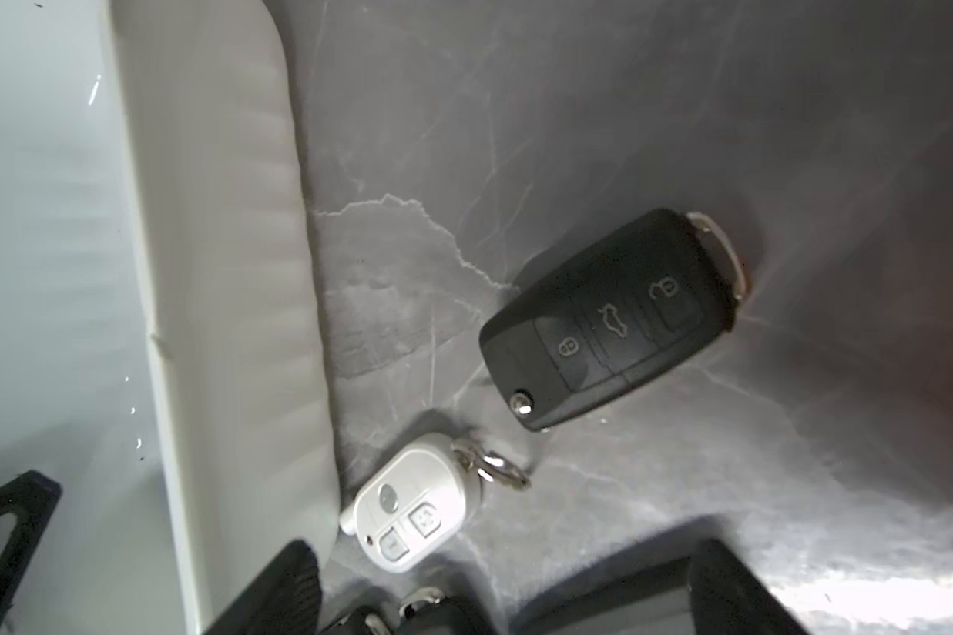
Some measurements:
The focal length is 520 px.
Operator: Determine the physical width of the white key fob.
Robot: ~3.0 cm
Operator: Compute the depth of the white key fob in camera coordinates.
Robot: ~16.5 cm
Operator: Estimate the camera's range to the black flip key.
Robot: ~12.5 cm
